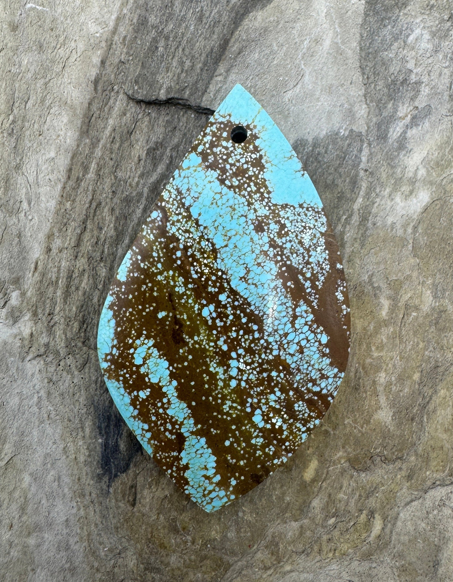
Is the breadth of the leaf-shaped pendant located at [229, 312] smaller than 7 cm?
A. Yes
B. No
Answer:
A. Yes
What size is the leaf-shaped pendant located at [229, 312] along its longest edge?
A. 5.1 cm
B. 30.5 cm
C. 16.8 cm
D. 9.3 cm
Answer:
A. 5.1 cm
